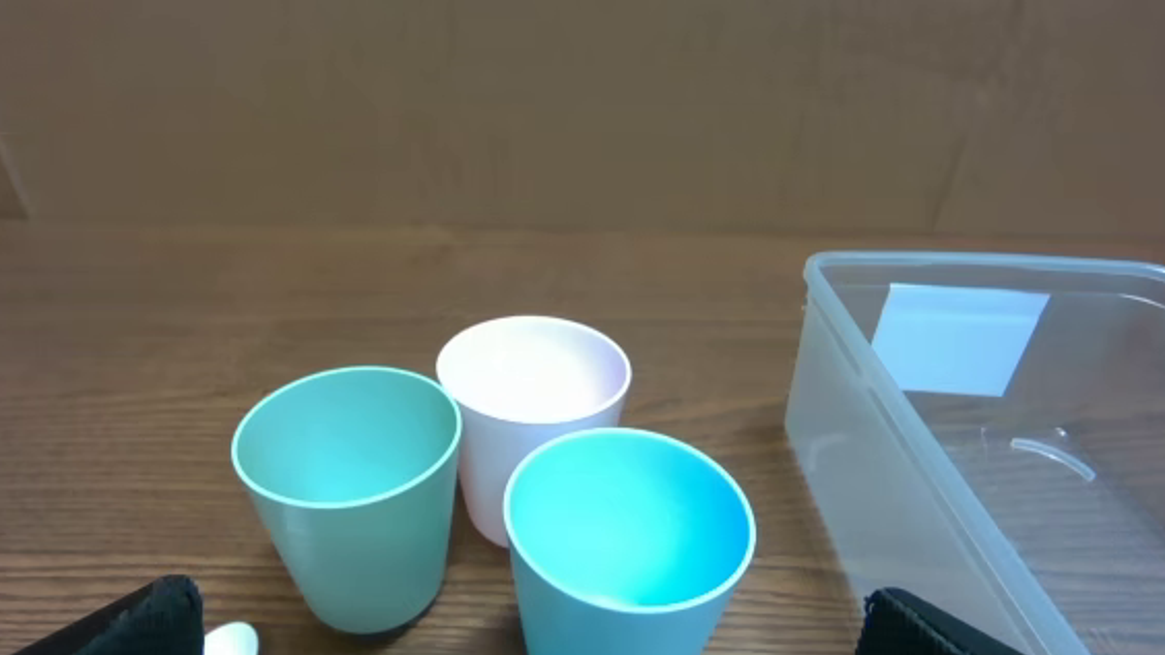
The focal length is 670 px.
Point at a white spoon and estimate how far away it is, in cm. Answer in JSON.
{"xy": [234, 639], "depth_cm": 25.2}
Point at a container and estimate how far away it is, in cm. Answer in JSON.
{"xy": [992, 403], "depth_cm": 36.6}
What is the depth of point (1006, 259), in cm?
32.7
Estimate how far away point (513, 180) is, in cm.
56.8
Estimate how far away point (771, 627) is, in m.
0.271
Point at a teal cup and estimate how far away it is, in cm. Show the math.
Pixel: (343, 443)
Opposite edges: (312, 374), (431, 601)
Apparent size = sqrt((431 - 312)**2 + (601 - 374)**2) = 256 px
Actual size ~ 10.0 cm
Distance = focal length * actual size / apparent size = 670 * 10.0 / 256 = 26.2 cm
